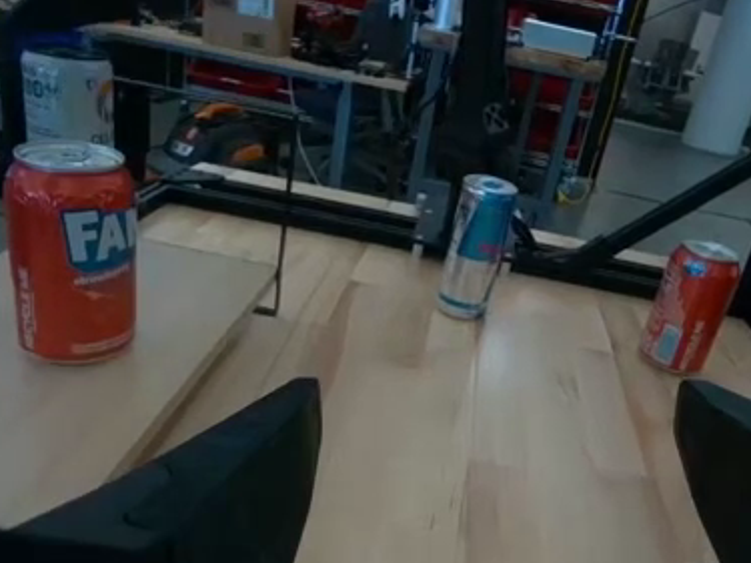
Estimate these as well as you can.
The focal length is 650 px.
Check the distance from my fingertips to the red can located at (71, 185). 12.9 inches
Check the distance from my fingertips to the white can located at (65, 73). 16.3 inches
